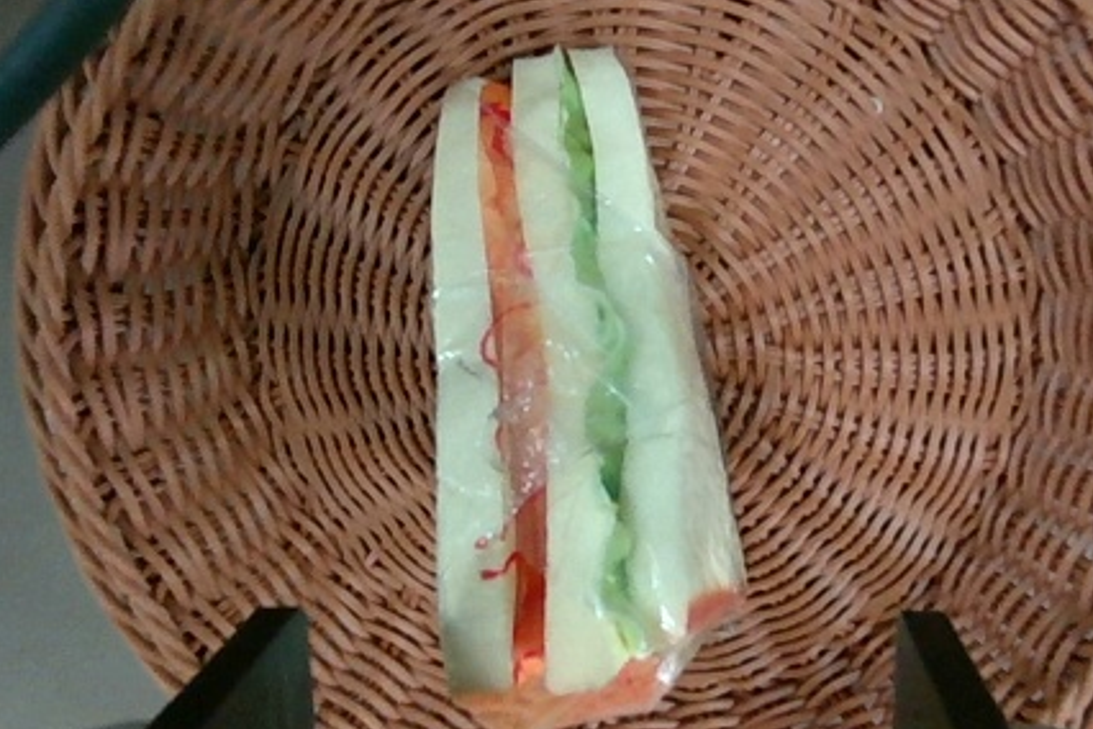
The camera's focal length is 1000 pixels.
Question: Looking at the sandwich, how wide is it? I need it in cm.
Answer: It measures about 5.2 cm.

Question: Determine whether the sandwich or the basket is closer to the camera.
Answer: The sandwich is nearer the lens.

